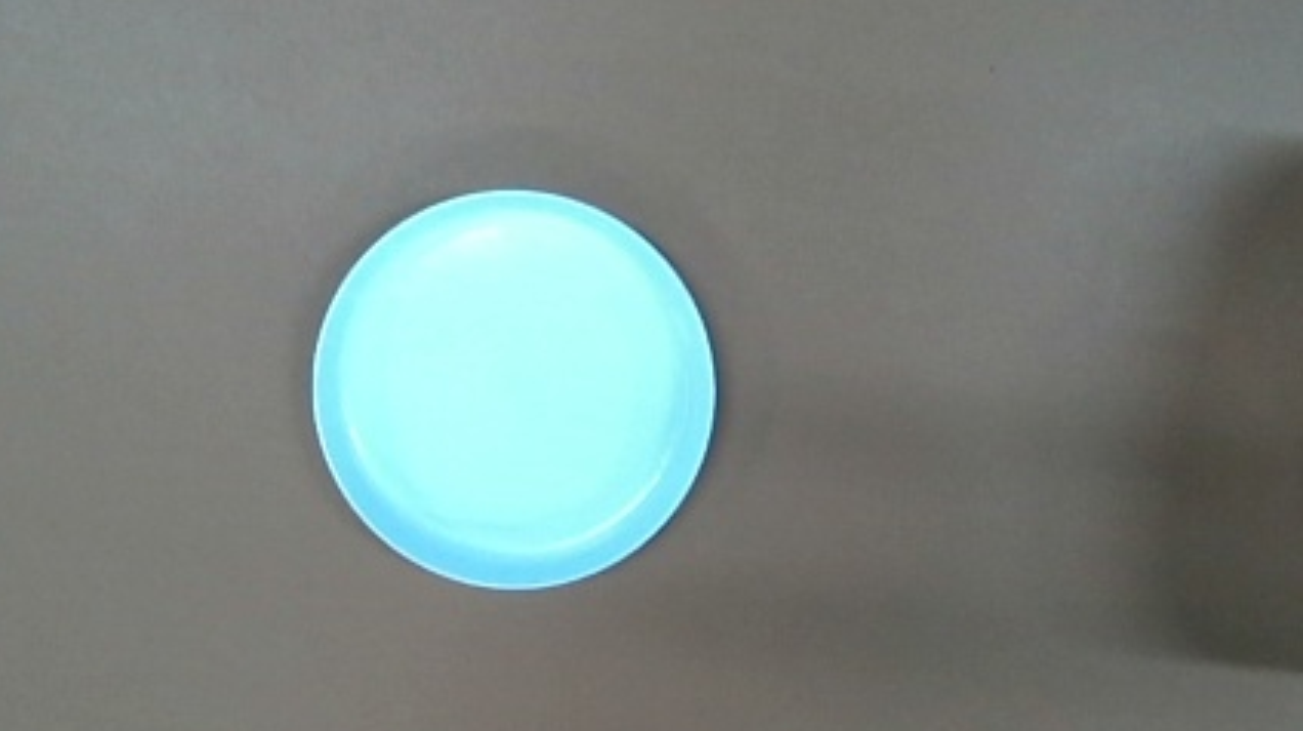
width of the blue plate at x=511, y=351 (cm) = 19
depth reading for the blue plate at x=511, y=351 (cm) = 56
